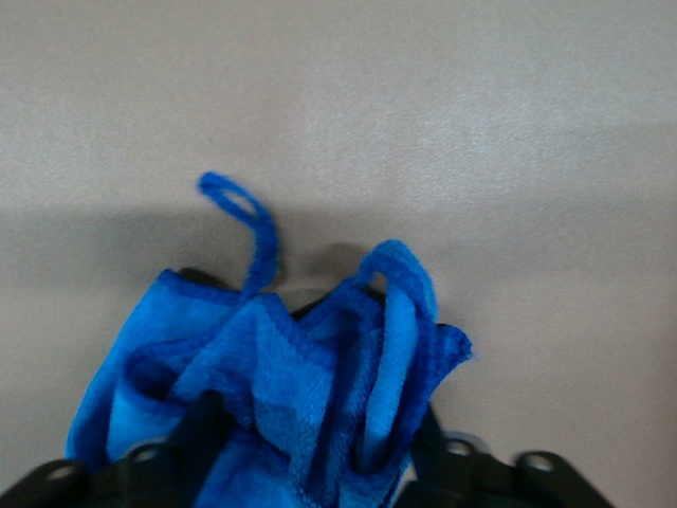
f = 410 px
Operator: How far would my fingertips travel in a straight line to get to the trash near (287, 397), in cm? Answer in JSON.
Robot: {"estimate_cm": 4.5}
